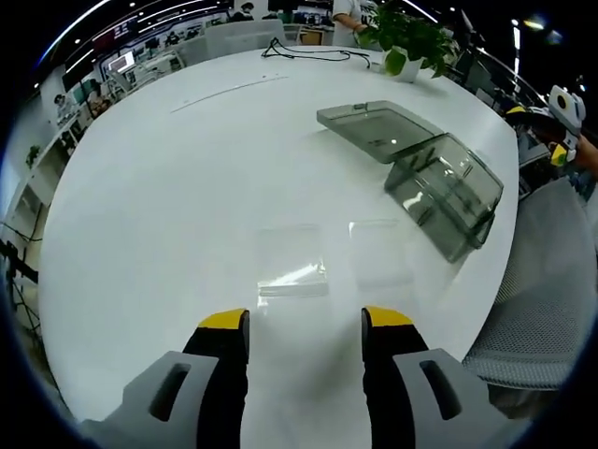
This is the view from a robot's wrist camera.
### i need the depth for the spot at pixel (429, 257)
roughly 157 millimeters

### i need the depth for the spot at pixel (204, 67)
roughly 518 millimeters

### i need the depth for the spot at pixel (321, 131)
roughly 247 millimeters

